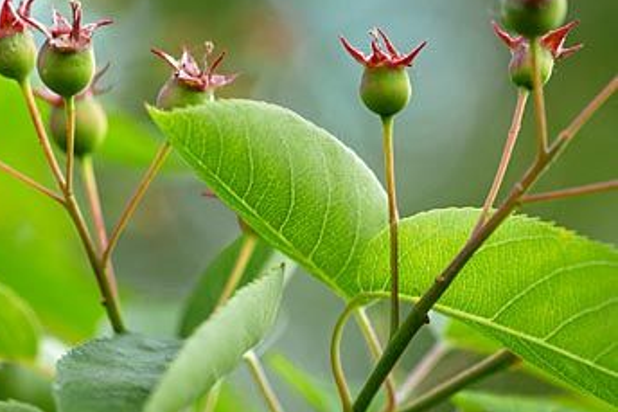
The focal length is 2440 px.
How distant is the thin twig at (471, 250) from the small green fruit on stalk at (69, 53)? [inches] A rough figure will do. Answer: 2
